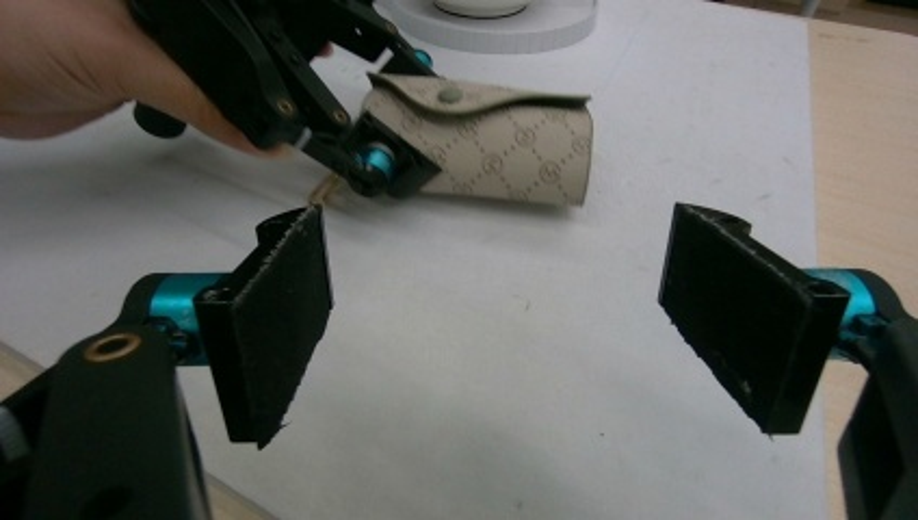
The pouch at [505, 137] — how long is it in meters?
Answer:
0.087 metres
0.03 metres wide hole, the pouch at [505, 137] pass or not
Write 1 for yes and 0 for no.
Answer:
0
